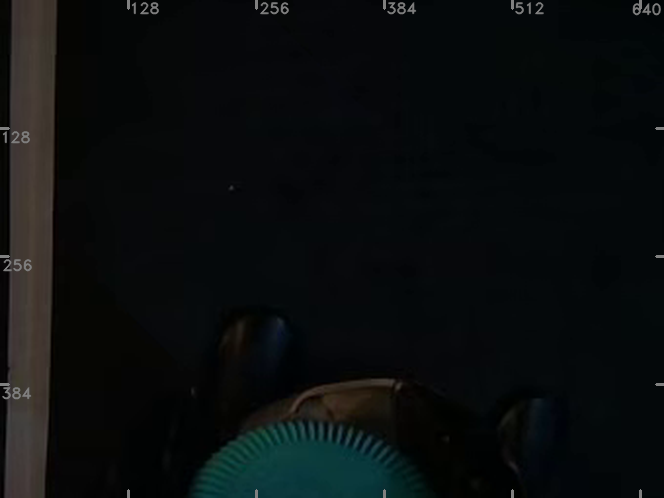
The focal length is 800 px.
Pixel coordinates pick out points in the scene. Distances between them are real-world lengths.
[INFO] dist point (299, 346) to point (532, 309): 193 mm.
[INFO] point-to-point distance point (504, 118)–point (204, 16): 243 mm.
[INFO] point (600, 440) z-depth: 660 mm.
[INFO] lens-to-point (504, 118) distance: 644 mm.
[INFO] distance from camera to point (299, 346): 600 mm.
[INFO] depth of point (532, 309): 650 mm.
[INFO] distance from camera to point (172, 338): 583 mm.
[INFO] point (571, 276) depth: 659 mm.
